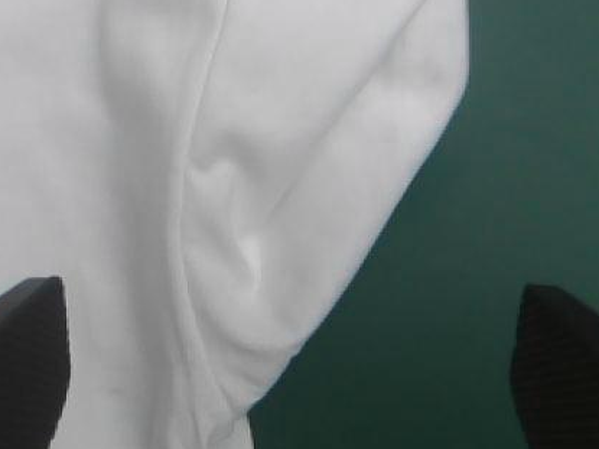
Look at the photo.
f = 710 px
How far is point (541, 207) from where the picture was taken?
217 mm.
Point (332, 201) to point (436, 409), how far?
80 mm.
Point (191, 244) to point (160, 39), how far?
56 mm.
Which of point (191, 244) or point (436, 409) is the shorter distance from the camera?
Point (191, 244).
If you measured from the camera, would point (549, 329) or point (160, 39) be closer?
Point (549, 329).
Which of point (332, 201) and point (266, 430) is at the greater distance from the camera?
Point (266, 430).
